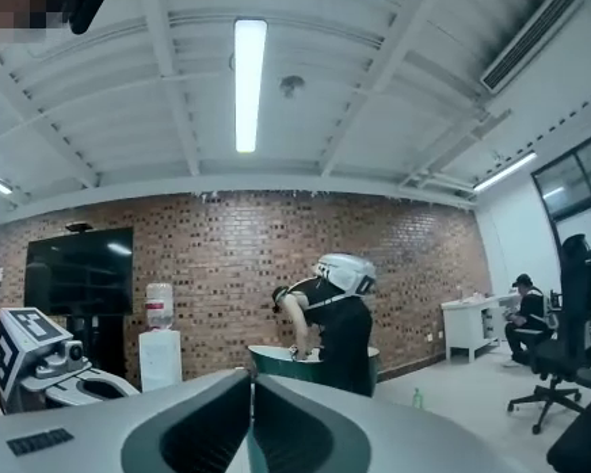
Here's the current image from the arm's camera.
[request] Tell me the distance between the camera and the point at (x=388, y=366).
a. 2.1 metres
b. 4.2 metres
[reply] a
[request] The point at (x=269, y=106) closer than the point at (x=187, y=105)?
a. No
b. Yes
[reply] a
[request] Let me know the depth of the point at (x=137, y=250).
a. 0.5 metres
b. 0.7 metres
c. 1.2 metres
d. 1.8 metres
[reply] d
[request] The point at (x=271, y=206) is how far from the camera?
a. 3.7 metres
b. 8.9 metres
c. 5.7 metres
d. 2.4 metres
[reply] d
